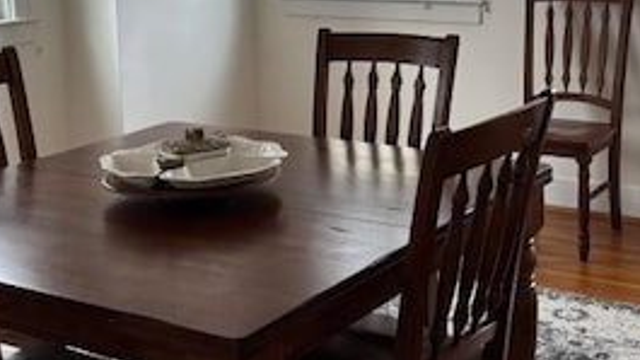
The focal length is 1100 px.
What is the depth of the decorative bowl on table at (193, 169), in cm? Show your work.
Endpoints: (99, 167), (287, 158)
Actual size ≈ 39.4 cm
Size in pixels = √((287 - 99)² + (167 - 158)²) = 188 px
Depth = focal length × actual size / size in pixels = 1100 × 39.4 / 188 = 230.5 cm
